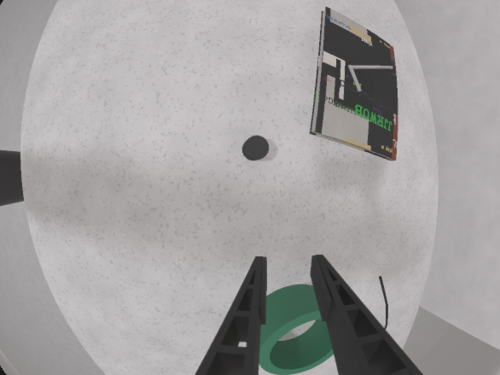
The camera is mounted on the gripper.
offset from gripper axis to the hex key: 7.8 cm right, then 14.2 cm up
pre-approach gripper alignment for the cap: 2.3 cm left, then 6.5 cm up
nearest to tool tip (the book vs the roll of tape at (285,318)): the roll of tape
lateral correction for the spot at (123,134): 13.6 cm left
finger-to-spot at (187,321) gap: 14.1 cm
the spot at (123,134) vertical displacement from fingertip boresight, wrist camera: 8.3 cm up
